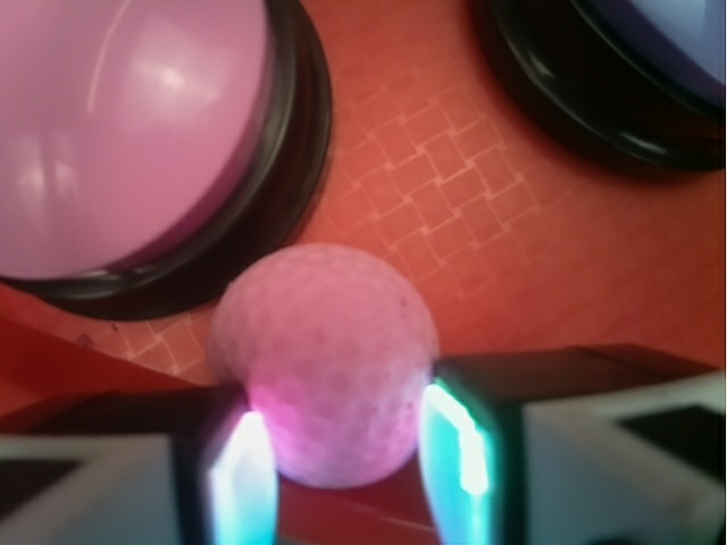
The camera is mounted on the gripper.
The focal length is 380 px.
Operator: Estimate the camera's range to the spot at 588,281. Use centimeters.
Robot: 8.2
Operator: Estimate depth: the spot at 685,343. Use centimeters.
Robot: 8.4
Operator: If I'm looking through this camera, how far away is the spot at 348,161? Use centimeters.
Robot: 8.2
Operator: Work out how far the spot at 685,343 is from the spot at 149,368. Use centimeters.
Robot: 12.8
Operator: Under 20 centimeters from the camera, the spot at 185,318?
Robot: Yes.
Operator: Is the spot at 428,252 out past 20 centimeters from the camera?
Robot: No.
